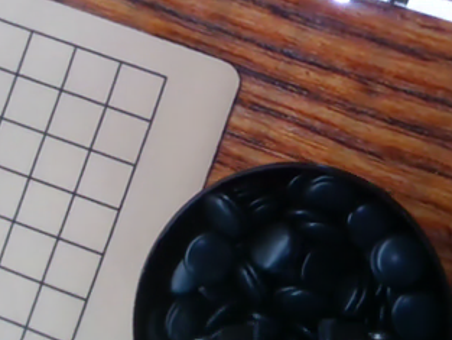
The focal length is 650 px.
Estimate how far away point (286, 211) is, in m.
0.27
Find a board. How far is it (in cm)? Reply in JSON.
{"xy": [31, 117], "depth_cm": 32.1}
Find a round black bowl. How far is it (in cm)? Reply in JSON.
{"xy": [259, 183], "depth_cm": 26.7}
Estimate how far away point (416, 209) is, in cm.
30.5
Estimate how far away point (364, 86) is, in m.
0.31
